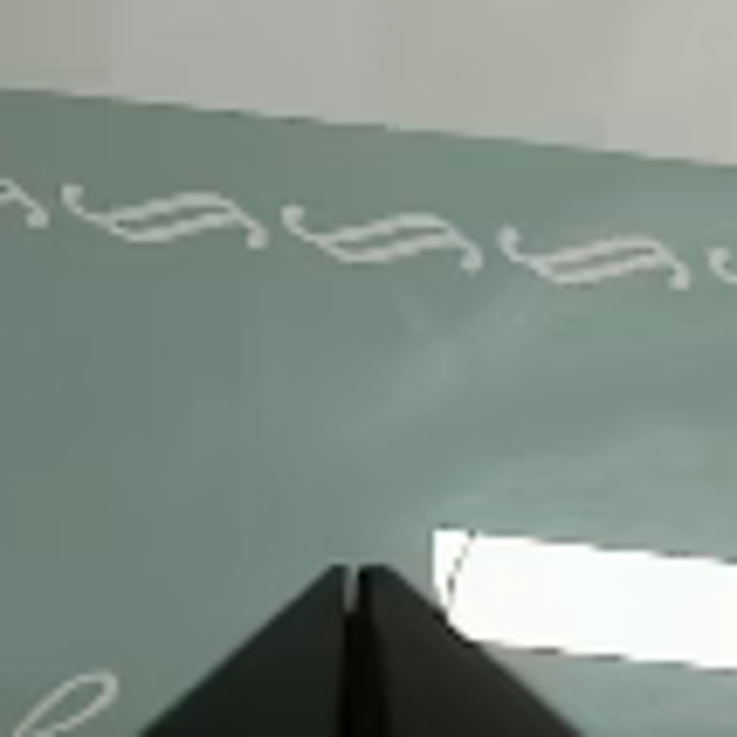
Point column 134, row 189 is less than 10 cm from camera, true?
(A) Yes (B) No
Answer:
(B) No
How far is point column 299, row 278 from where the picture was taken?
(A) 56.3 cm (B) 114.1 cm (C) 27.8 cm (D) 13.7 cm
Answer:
(C) 27.8 cm
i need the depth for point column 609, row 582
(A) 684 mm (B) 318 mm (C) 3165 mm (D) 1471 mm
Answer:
(B) 318 mm
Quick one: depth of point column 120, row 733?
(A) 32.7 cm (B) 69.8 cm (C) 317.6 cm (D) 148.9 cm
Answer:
(A) 32.7 cm
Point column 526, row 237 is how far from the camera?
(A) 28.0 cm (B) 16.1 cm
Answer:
(A) 28.0 cm
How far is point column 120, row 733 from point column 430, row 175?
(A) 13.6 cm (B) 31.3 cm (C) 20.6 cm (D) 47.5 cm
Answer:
(A) 13.6 cm
